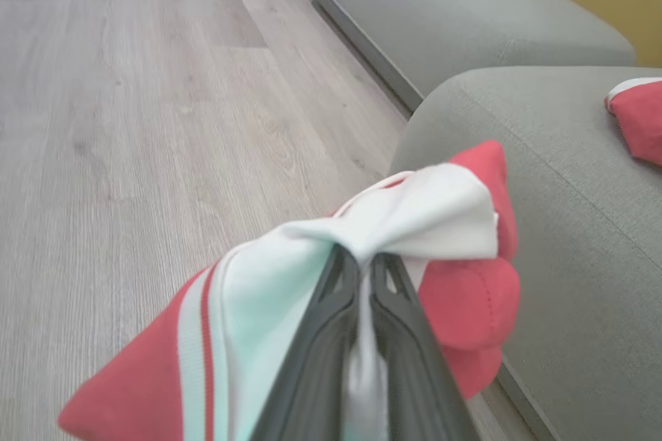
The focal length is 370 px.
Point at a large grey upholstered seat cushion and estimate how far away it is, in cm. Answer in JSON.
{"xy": [451, 13], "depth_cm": 85.7}
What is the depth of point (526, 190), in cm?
42.0
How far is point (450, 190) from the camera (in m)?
0.10
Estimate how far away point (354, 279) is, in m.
0.09
